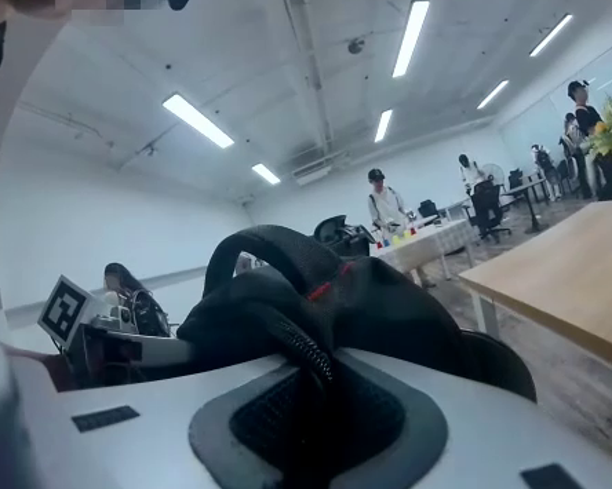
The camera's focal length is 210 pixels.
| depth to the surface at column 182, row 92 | 2.11 meters |
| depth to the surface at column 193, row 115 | 1.93 meters |
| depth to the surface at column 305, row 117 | 3.68 meters |
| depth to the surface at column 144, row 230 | 2.67 meters |
